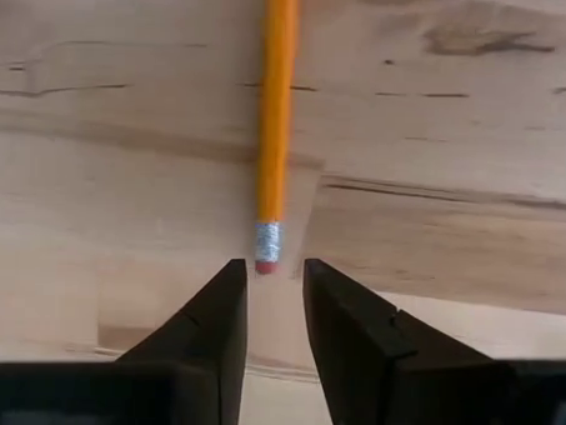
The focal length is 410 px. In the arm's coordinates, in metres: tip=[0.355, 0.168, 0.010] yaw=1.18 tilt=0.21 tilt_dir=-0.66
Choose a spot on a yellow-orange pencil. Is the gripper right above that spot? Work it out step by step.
Yellow-orange pencil: at (273, 195)
Where the gripper would land: (281, 241)
Error right in the picture ~ -0.003 m
Error up in the picture ~ 0.016 m
Picture right, in the arm's axes = (cos(yaw), sin(yaw)) = (cos(1.18), sin(1.18)) = (0.381, 0.925)
Picture up, in the arm's axes = (-sin(yaw), cos(yaw)) = (-0.925, 0.381)
Move = error right * picture right + error up * picture up = -0.003 * (0.381, 0.925) + 0.016 * (-0.925, 0.381) = (-0.016, 0.003) m
New position = tip + move = (0.355, 0.168) + (-0.016, 0.003) = (0.339, 0.171) m
Distance to move = sqrt((-0.016)**2 + 0.003**2) = 0.016 m
Lined up (within 0.02 m)? 0.016 < 0.02, so yes
